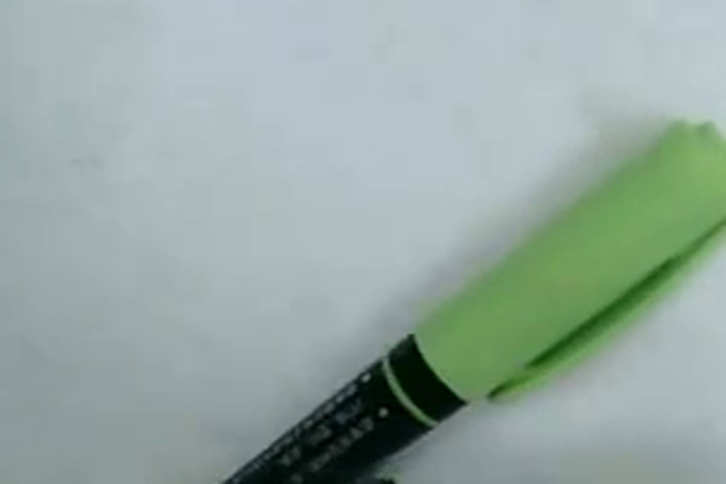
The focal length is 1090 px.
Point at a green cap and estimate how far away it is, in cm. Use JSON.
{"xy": [630, 238], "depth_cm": 12.6}
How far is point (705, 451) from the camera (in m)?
0.139
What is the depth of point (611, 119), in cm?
12.7
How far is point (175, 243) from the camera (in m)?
0.139
